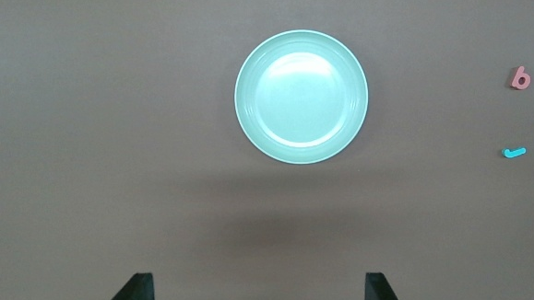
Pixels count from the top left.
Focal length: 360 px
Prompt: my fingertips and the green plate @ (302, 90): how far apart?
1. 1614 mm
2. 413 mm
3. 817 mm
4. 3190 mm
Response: 2. 413 mm

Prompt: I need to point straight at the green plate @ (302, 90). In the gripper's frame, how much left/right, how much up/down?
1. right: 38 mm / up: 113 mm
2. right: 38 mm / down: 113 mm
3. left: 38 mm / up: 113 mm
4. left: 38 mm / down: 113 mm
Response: 1. right: 38 mm / up: 113 mm

